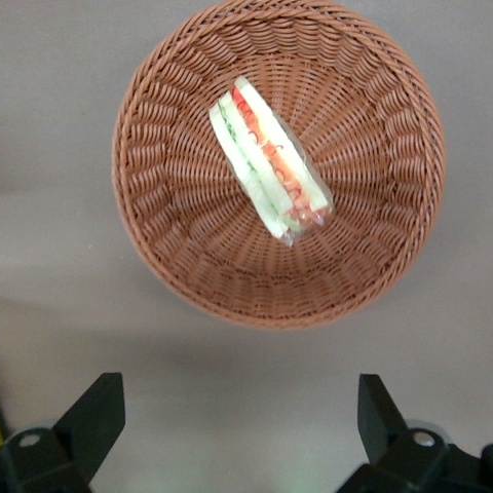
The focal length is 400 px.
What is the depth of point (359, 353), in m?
0.468
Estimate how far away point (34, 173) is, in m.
0.414
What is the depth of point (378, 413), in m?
0.117
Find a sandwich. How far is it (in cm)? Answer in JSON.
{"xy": [269, 162], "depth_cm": 29.9}
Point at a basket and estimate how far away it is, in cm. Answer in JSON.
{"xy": [179, 258], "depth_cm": 40.1}
